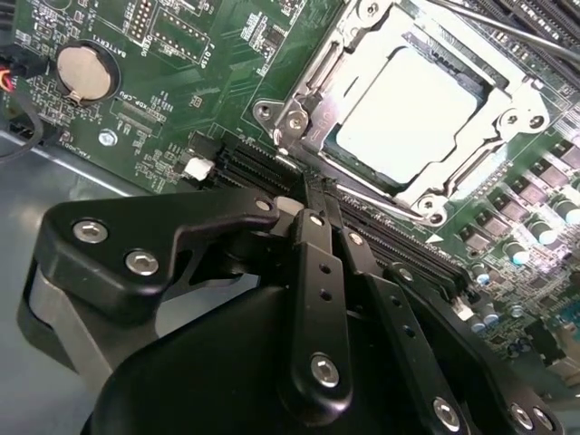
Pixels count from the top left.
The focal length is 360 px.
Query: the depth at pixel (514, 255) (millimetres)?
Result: 169 mm
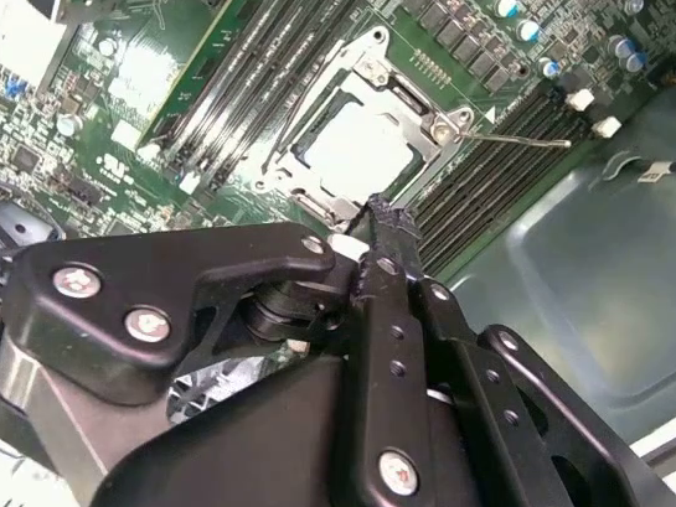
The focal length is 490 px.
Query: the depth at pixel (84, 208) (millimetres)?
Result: 270 mm
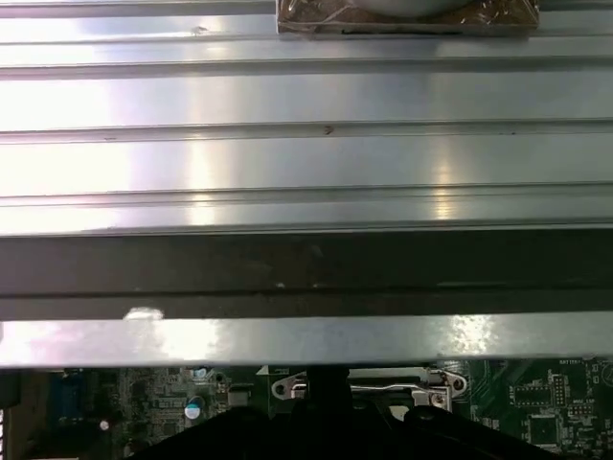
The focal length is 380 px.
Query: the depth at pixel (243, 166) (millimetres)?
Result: 236 mm
